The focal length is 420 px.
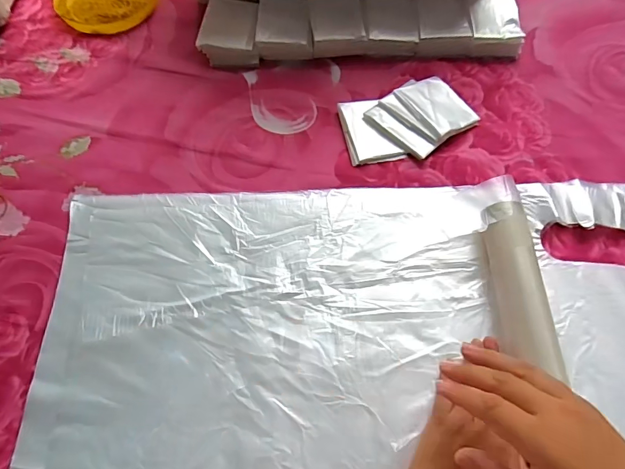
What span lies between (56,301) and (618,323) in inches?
20.49

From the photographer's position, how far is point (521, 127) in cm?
47.4

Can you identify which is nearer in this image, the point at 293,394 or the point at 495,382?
the point at 495,382

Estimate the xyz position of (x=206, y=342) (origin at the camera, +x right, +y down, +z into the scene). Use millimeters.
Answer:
(-96, 99, 377)

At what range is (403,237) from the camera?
0.405m

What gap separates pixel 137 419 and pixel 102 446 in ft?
0.107

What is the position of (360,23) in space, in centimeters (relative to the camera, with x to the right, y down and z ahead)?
(5.9, -25.6, 51.6)

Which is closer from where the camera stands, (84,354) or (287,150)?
(84,354)

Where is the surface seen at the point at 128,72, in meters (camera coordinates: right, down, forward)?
(-0.229, -0.201, 0.531)

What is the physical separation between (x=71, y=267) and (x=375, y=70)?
1.332 ft

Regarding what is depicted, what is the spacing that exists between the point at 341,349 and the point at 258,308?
8.6cm

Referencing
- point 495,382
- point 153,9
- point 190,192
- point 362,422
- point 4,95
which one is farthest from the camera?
point 153,9

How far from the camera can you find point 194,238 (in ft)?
1.399

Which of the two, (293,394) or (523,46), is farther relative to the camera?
(523,46)

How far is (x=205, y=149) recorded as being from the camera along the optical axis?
0.474 m

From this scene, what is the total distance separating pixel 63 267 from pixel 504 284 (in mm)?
418

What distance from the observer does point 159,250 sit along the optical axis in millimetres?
423

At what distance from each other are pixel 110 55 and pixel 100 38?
34mm

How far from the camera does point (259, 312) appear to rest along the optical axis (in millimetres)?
387

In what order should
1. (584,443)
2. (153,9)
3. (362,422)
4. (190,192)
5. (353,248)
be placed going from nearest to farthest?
1. (584,443)
2. (362,422)
3. (353,248)
4. (190,192)
5. (153,9)

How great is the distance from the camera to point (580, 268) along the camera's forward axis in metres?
0.393

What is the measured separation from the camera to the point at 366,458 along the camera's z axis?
33.3 cm

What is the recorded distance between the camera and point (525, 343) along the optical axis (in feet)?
1.115
